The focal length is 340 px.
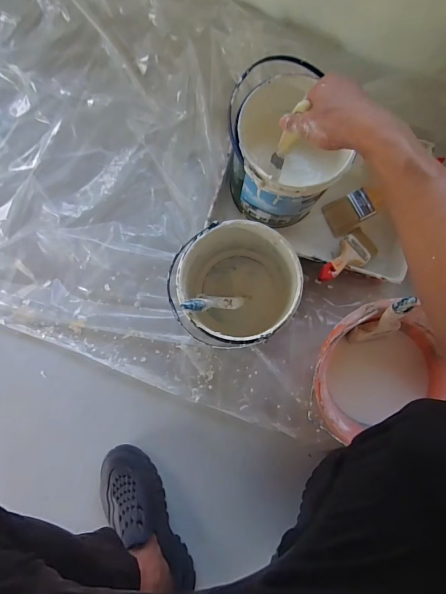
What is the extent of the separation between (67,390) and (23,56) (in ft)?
2.45

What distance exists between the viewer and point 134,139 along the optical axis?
71.8 cm

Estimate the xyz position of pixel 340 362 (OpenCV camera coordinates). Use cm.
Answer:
(22.9, 12.9, 65.9)

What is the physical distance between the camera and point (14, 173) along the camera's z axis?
71.8cm

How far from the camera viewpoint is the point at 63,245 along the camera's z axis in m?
0.68

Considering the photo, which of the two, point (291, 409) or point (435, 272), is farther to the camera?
point (291, 409)

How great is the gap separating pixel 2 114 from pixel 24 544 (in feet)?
2.68

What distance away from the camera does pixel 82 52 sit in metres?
0.76

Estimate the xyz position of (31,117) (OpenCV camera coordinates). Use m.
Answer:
(-0.408, -0.382, 0.721)

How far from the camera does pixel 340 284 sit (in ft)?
2.19

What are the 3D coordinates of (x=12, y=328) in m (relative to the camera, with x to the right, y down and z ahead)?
(-0.428, 0.065, 0.688)

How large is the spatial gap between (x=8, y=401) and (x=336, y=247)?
739 mm

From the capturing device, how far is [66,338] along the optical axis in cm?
67.8

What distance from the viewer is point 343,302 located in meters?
0.67

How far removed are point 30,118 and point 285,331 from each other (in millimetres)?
698

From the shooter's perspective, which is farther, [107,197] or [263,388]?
[107,197]

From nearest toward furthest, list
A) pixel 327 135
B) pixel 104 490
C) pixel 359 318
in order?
pixel 327 135 < pixel 359 318 < pixel 104 490

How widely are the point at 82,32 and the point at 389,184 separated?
31.52 inches

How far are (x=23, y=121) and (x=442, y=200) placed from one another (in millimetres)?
807

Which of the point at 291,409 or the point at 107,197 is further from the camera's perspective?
the point at 107,197

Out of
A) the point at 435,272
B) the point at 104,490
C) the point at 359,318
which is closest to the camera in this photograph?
the point at 435,272

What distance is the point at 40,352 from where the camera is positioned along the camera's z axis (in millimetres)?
724

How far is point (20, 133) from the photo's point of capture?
725 mm
